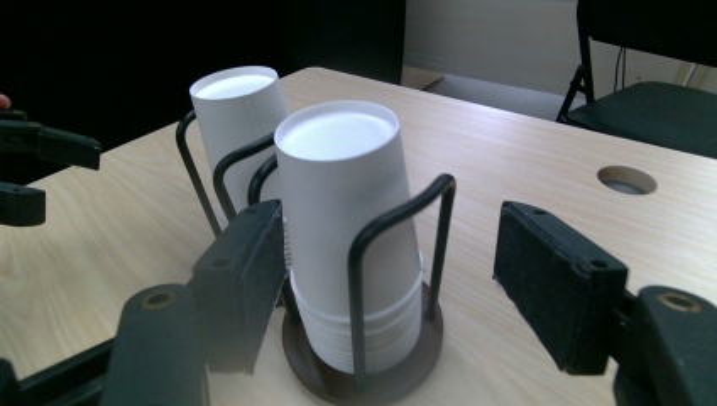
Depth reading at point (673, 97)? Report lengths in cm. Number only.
93.3

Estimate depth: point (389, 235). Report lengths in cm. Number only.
16.5

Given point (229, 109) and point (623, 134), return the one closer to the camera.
point (229, 109)

